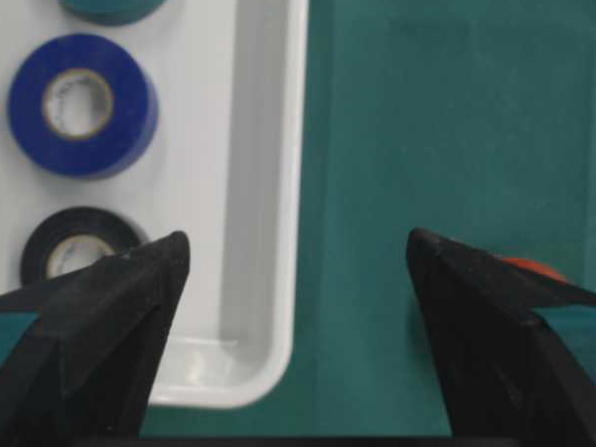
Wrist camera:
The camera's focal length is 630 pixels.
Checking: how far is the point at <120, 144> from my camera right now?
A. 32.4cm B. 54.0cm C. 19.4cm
A.
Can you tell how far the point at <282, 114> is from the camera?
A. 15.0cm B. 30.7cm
B.
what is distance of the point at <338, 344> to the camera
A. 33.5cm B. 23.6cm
A.
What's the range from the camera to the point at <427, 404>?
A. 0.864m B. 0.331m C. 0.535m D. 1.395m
B.
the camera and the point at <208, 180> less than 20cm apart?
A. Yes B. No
B.
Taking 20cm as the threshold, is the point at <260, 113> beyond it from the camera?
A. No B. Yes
B.
